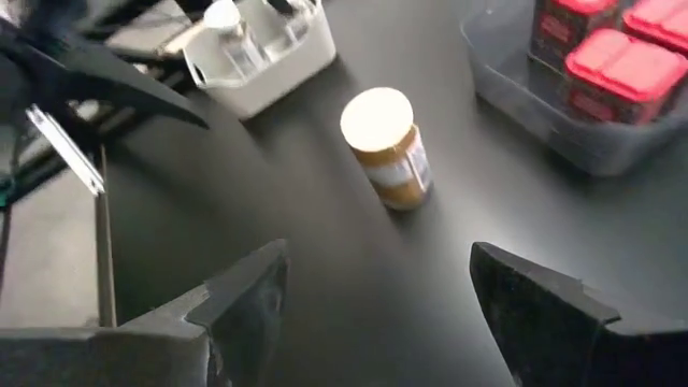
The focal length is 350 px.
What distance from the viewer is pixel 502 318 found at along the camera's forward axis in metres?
0.091

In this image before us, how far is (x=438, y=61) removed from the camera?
1.447 ft

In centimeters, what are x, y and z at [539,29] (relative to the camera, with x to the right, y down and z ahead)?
(19.3, -17.0, 35.2)

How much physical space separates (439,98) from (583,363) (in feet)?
1.256

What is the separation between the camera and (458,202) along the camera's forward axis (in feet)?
1.119

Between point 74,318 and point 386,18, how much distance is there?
58.9 cm

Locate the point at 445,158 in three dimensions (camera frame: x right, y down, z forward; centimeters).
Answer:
(10.2, -4.1, 37.0)

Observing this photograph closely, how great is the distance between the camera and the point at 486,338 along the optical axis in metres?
0.278

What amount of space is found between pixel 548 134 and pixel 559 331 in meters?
0.310

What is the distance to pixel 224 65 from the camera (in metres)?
0.554

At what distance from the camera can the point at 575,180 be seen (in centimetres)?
31.3

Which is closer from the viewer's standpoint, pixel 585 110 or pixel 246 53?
pixel 585 110

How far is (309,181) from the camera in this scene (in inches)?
16.51

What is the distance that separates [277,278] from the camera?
10.2cm

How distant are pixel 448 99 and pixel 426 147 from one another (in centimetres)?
7.0

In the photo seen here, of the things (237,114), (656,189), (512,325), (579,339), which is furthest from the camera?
(237,114)

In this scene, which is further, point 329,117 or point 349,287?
point 329,117

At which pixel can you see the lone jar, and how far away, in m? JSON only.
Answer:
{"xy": [389, 149], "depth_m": 0.261}
